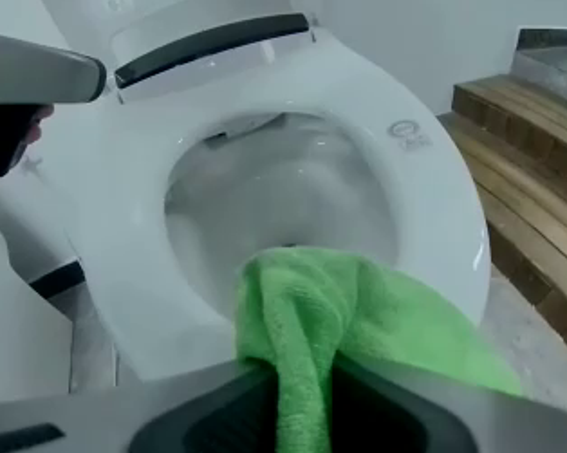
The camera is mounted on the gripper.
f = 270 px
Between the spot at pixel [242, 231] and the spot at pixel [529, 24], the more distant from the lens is the spot at pixel [529, 24].
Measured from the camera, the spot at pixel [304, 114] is 355 millimetres away.
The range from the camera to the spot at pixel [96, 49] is 349 millimetres.
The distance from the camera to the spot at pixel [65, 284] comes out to 787 millimetres.
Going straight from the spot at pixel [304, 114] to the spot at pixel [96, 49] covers 360 millimetres.
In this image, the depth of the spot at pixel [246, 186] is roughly 474 millimetres.
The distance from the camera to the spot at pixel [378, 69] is 295 millimetres.
